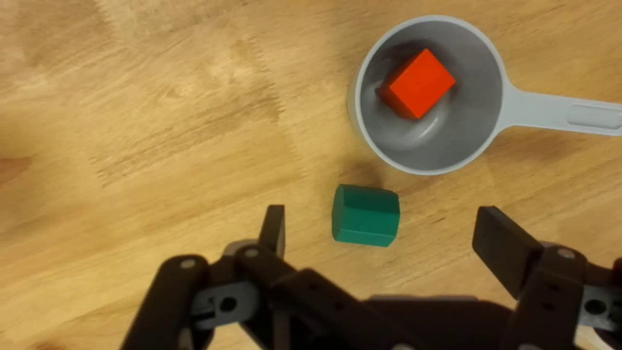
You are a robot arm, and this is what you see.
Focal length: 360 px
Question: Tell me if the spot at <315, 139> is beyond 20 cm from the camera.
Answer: Yep.

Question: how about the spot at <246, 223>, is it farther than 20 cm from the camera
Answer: Yep.

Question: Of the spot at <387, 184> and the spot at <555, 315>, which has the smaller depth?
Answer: The spot at <555, 315>.

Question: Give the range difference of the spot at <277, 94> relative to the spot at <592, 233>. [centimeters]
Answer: -4.2 cm.

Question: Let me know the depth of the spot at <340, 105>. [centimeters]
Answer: 25.0 cm.

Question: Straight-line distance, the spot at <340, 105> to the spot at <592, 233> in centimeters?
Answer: 22.8 cm.

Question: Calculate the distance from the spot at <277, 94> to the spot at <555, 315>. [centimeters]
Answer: 20.2 cm.

